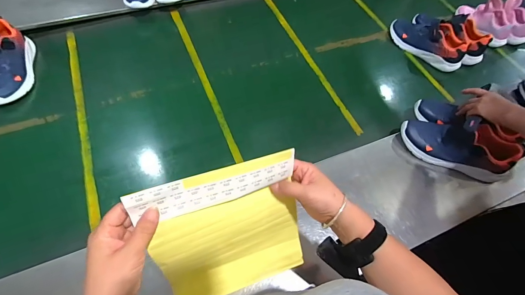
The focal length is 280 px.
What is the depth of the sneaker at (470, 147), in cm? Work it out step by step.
Edges: (402, 123), (516, 163)
Physical span across the view ≈ 30.7 cm
Span in the image = sqrt((516 - 402)^2 + (163 - 123)^2) = 121 px
Distance = focal length * physical span / span in the image = 280 * 30.7 / 121 = 71.0 cm
